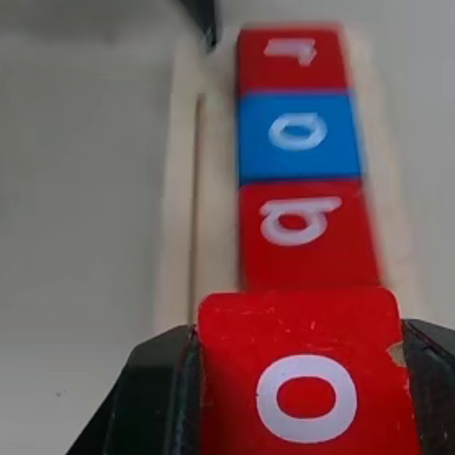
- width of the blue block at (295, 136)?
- 3.1 cm
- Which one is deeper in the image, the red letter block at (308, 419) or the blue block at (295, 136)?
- the blue block
